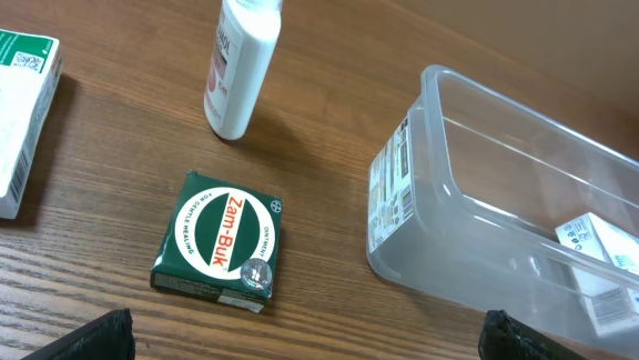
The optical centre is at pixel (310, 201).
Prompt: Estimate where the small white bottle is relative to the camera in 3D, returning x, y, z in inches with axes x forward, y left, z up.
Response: 8.3, 1.6, 3.3

